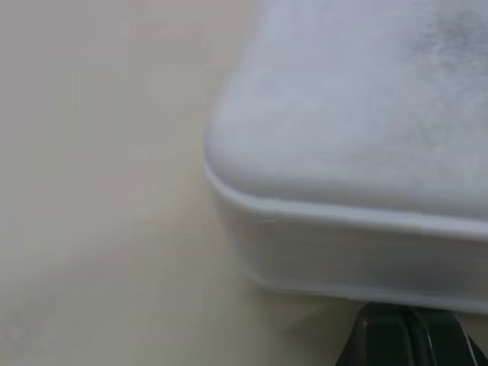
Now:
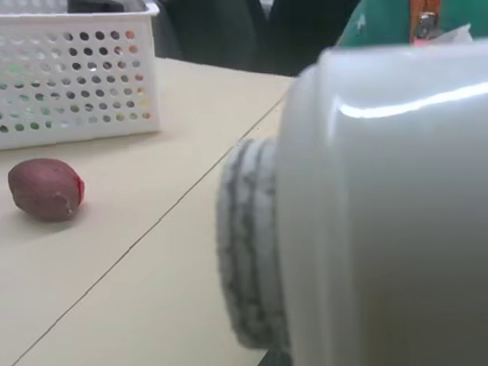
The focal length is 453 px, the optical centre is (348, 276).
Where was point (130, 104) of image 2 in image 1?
out of view
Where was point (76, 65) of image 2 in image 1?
out of view
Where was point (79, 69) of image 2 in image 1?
out of view
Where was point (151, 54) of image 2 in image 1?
out of view
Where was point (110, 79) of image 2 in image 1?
out of view
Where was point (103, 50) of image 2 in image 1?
out of view
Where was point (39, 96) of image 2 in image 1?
out of view
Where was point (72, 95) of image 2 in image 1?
out of view
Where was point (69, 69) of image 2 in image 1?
out of view
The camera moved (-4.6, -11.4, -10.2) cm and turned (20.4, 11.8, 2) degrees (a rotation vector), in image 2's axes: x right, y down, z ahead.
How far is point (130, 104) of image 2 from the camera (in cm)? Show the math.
Same point in image 1: out of view, so can't triangulate
Depth by eye ≈ 57.1 cm
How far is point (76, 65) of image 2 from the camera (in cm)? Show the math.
Same point in image 1: out of view, so can't triangulate
Depth by eye ≈ 52.7 cm
